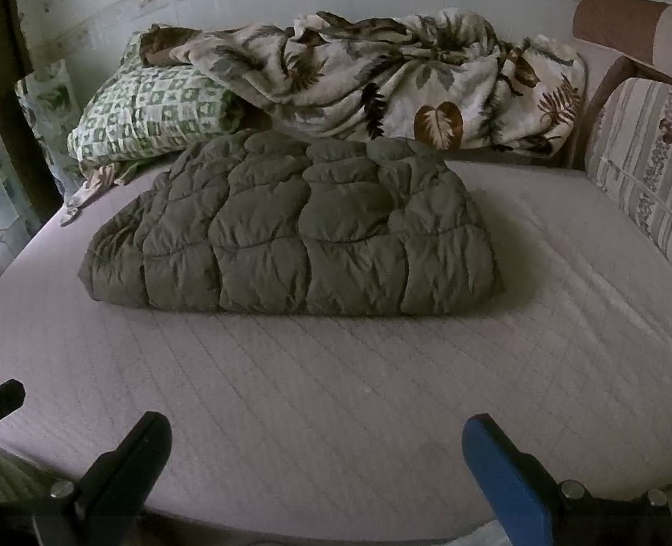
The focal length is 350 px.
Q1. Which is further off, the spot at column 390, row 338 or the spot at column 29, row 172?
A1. The spot at column 29, row 172

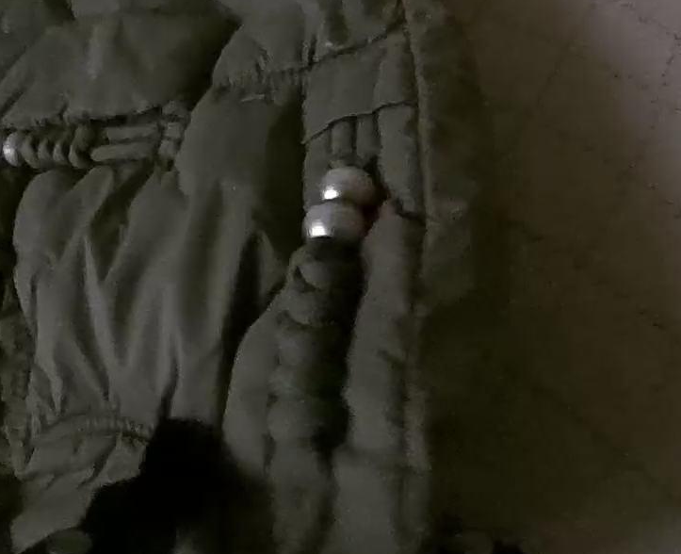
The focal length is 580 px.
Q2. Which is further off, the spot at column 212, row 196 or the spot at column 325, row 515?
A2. The spot at column 212, row 196

